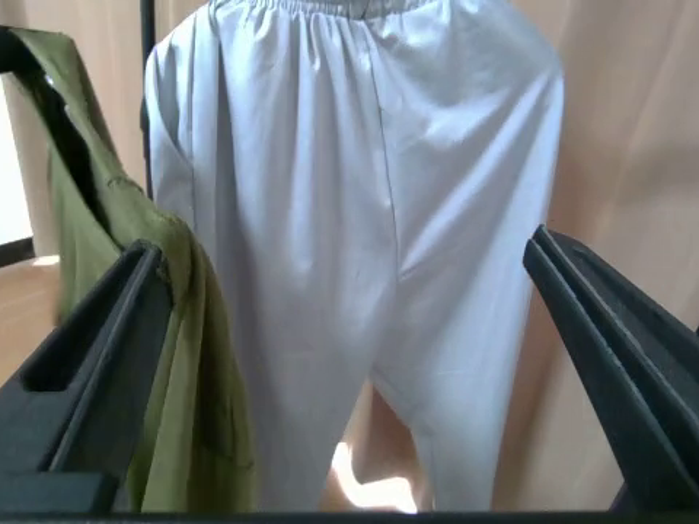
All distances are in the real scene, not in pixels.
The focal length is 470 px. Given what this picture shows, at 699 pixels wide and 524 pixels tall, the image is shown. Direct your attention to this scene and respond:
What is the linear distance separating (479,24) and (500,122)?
0.331 ft

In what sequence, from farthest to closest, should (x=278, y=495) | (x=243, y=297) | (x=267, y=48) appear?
(x=278, y=495) > (x=243, y=297) > (x=267, y=48)

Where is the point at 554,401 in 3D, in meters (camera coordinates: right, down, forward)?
(0.336, 0.229, 0.797)

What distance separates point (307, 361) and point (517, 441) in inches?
20.22

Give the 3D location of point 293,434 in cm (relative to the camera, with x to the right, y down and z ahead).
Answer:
(-7.4, 22.7, 61.8)

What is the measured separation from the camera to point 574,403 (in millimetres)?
773

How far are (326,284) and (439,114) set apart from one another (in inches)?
8.34

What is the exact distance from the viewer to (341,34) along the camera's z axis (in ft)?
1.34

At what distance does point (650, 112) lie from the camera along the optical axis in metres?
0.59

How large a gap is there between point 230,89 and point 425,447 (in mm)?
603

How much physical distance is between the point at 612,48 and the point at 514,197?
22.6 centimetres

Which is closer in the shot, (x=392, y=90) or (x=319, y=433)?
(x=392, y=90)

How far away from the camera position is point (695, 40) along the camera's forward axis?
53.6 cm

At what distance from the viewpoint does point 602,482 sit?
2.626ft

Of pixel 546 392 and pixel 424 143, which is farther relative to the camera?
pixel 546 392

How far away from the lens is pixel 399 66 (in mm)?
437

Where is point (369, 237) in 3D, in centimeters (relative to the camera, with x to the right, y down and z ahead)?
(2.1, -2.6, 52.2)

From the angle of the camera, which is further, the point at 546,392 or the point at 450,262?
the point at 546,392

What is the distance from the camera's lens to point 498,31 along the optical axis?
0.44m

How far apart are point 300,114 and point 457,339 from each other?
0.37m

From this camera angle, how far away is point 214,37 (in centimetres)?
38.1

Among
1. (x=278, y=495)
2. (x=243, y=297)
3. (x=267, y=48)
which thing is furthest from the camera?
(x=278, y=495)

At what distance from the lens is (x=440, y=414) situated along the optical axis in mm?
712
